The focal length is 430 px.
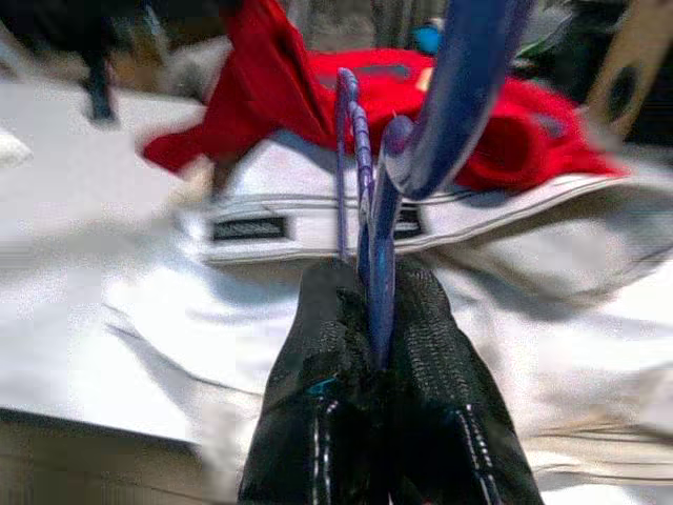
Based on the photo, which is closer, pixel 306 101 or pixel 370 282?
pixel 370 282

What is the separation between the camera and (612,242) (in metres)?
0.253

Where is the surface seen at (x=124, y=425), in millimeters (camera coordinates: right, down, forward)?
(-140, 116, 285)

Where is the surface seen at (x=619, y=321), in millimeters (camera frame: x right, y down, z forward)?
(194, 48, 289)

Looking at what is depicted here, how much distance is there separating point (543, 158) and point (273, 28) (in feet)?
0.546

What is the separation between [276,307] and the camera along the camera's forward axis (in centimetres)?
29.8

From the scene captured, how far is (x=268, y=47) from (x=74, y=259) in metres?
0.320

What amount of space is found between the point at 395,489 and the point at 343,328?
2.4 cm

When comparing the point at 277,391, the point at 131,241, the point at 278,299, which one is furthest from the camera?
the point at 131,241

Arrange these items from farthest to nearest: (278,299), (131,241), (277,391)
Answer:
(131,241) → (278,299) → (277,391)

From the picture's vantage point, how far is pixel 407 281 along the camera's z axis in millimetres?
76

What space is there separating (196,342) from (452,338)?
0.876ft

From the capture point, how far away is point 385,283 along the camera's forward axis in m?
0.073

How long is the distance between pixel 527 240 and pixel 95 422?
30.5 centimetres

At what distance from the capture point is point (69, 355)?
1.074 ft

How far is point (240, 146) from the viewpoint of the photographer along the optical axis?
29.1 cm

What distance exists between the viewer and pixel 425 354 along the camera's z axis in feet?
0.207

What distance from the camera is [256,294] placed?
311 millimetres

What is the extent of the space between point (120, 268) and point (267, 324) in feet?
0.595

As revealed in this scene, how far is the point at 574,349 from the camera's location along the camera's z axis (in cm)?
28.3

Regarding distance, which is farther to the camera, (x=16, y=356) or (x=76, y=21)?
(x=16, y=356)

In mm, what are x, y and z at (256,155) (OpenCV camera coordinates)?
(-48, -58, 261)

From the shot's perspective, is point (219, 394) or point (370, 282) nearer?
point (370, 282)
